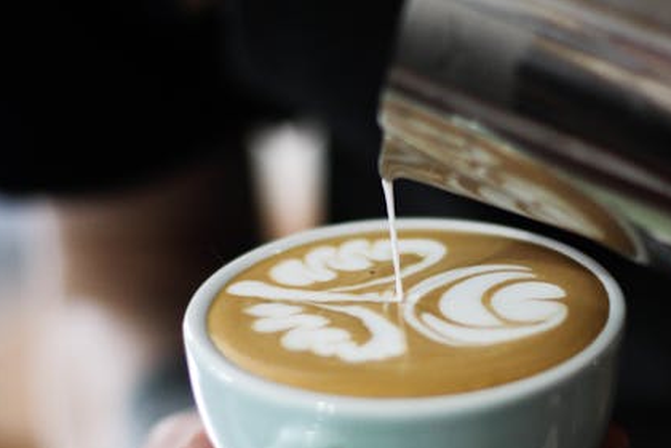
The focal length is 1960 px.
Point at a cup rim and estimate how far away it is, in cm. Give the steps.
Pixel: (392, 402)
Edges: (184, 335), (622, 325)
Size in pixels = √((622 - 184)² + (335 - 325)²) = 438 px
Actual size ≈ 10.5 cm
Distance = focal length × actual size / size in pixels = 1960 × 10.5 / 438 = 47.0 cm
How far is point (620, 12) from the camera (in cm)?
49.6
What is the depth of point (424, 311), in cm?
50.6
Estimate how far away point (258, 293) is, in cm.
52.0
